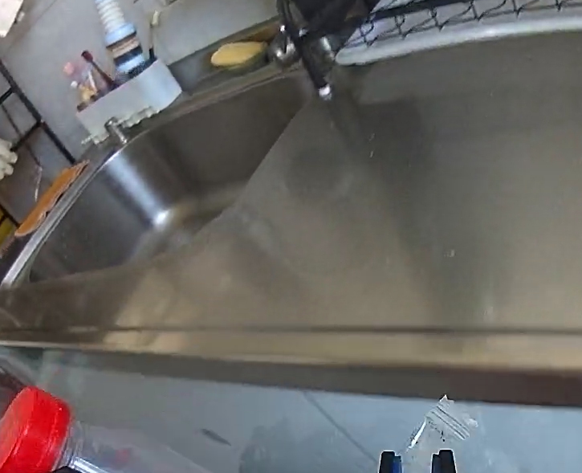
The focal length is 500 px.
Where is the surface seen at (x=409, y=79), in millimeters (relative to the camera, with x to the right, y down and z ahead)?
(108, -158, 462)

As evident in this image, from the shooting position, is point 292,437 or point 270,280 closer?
point 270,280

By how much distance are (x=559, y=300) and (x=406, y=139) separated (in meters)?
0.205

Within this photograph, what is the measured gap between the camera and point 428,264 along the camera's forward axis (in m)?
0.267

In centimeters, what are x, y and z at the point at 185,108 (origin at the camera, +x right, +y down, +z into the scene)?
(-19.3, -23.1, 85.3)

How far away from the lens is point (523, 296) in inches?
8.63

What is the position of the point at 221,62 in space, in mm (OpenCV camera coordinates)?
(-123, -286, 773)

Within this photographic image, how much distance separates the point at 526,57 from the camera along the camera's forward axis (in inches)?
15.75

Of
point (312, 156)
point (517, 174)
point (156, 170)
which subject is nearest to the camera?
point (517, 174)

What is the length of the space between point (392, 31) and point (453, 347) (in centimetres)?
37.7

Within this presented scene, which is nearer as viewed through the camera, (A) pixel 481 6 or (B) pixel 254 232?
(B) pixel 254 232

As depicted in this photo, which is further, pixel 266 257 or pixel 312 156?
pixel 312 156

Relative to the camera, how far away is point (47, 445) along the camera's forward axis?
0.148 metres

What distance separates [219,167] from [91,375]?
1.643 ft

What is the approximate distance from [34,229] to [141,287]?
53.9 cm

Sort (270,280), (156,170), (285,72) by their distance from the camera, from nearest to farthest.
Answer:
(270,280) → (285,72) → (156,170)

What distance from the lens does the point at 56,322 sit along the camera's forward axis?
490mm

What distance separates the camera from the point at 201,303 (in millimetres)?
355

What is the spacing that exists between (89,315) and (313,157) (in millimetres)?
256

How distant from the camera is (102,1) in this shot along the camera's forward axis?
0.536 metres

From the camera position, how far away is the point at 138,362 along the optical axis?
368mm

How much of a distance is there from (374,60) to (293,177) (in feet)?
0.597

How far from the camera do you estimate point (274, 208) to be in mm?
396
